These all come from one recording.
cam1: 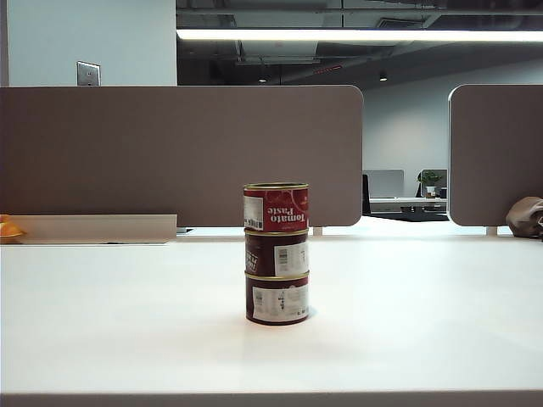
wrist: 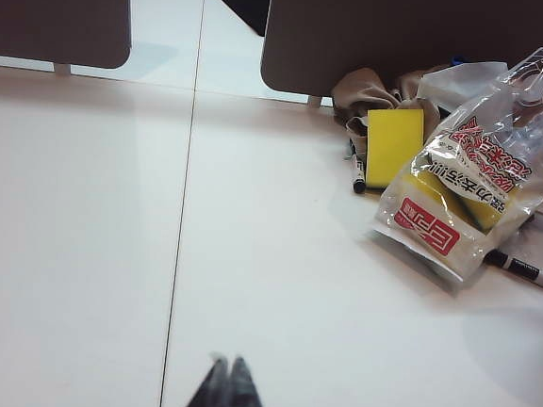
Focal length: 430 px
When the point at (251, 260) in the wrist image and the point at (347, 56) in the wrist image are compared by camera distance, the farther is the point at (347, 56) in the wrist image.
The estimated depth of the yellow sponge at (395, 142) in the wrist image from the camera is 542mm.
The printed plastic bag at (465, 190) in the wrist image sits 423mm from the camera.
